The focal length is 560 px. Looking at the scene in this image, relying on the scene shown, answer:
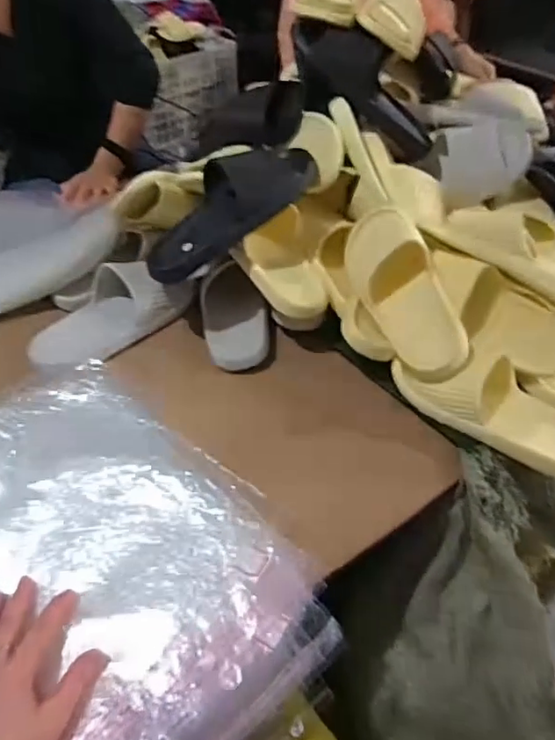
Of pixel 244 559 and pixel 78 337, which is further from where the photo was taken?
pixel 78 337

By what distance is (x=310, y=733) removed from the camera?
528 mm

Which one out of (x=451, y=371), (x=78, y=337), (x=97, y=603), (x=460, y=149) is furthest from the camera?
(x=460, y=149)

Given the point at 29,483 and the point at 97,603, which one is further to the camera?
the point at 29,483

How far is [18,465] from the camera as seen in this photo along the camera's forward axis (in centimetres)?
63.2

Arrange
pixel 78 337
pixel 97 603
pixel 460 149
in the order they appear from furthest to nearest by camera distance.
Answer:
pixel 460 149 → pixel 78 337 → pixel 97 603

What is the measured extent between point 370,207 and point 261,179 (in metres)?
0.171

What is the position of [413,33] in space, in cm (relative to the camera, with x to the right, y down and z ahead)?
(21.1, -52.3, 87.5)

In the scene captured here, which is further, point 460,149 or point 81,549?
point 460,149

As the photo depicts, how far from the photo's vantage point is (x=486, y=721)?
2.063 feet

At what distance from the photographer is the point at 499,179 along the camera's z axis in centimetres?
89.8

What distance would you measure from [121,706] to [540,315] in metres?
0.639

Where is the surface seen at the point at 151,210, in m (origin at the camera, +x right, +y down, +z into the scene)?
(-0.203, -0.257, 0.908)

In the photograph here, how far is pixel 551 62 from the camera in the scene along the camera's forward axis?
2065 millimetres

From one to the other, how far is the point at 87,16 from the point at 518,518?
132.8 centimetres

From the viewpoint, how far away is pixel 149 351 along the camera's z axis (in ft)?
2.758

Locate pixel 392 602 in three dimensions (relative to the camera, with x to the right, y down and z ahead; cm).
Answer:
(13.5, 27.3, 66.2)

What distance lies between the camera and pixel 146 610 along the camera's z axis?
516 millimetres

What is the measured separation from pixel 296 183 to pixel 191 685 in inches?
24.09

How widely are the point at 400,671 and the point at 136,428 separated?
0.412m

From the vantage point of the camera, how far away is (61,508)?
1.943ft

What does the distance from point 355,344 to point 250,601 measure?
0.354 meters

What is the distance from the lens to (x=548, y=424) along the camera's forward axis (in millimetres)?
668
